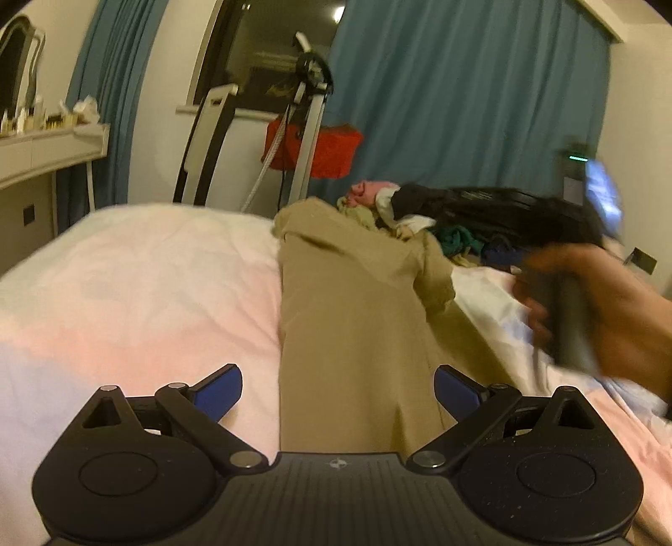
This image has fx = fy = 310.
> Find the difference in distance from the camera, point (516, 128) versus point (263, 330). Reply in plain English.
Point (516, 128) is farther from the camera than point (263, 330) by 105.3 cm.
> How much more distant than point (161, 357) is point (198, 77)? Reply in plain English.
The distance from the camera to point (198, 77) exceeds that to point (161, 357) by 97.2 cm.
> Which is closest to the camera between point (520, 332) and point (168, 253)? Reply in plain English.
In this photo, of point (520, 332) and point (168, 253), the one closer to the camera is point (168, 253).
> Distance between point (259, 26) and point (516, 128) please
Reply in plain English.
From point (259, 26) to point (516, 128) it is 145.9 cm.
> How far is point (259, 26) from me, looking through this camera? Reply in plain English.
The camera sees point (259, 26) at a depth of 116.5 cm.
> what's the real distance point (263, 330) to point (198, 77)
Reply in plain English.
The vector from point (263, 330) to point (198, 77) has a length of 154.4 cm.
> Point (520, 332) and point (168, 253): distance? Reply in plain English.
Going straight from point (520, 332) to point (168, 253) covers 47.0 cm.
